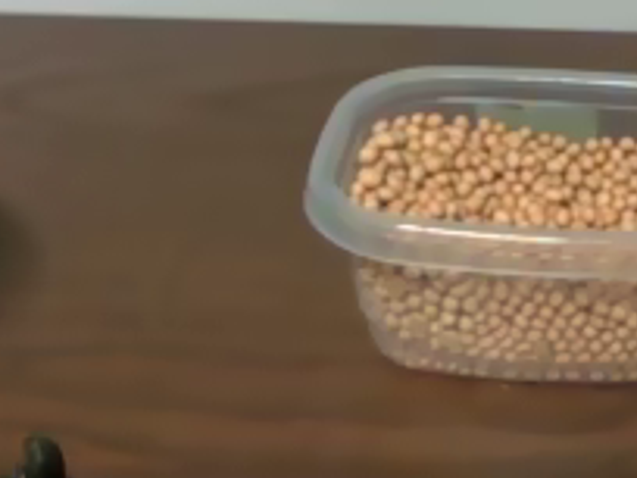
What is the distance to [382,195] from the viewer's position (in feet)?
1.147

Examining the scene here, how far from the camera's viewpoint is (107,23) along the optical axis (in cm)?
64.6

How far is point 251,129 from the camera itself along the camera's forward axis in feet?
1.712

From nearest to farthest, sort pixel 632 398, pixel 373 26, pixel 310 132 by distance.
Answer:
pixel 632 398 → pixel 310 132 → pixel 373 26

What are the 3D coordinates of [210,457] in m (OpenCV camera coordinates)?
(-0.031, 0.069, 0.342)

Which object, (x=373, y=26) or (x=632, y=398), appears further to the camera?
(x=373, y=26)

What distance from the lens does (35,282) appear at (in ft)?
1.416

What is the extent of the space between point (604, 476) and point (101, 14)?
444mm

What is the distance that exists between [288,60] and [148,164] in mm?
122

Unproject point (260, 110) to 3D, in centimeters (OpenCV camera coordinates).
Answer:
(-2.7, -6.6, 53.7)

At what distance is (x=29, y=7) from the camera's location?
0.646 metres

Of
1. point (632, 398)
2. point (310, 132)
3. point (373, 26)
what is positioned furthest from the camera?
point (373, 26)

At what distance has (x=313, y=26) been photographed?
62.0cm

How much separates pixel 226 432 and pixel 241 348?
41mm

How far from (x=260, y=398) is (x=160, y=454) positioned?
0.119 ft

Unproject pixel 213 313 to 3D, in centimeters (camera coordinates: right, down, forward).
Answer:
(-3.6, 2.8, 40.3)

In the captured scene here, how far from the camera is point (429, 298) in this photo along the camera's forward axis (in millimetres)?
329

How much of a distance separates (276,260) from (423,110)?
0.088 m

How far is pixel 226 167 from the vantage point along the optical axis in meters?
0.492

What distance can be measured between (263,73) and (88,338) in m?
0.220

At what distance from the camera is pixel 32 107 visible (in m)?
0.562
